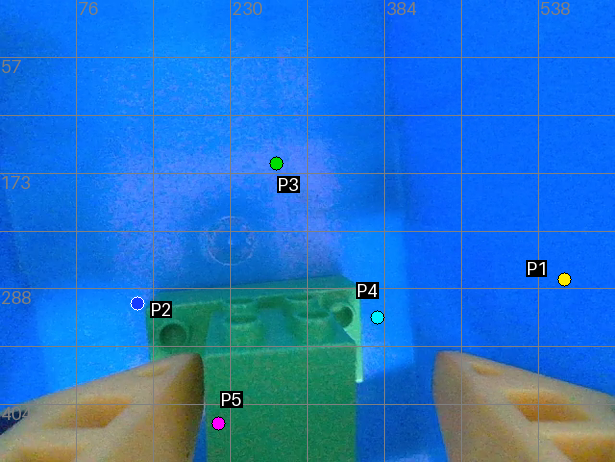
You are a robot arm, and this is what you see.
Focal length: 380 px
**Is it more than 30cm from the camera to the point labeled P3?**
No

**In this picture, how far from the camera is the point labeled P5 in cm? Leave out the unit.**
7.4

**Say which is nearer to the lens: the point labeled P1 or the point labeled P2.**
point labeled P1

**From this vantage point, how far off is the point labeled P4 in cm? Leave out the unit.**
13.8

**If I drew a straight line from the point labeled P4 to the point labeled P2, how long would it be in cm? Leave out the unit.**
8.2

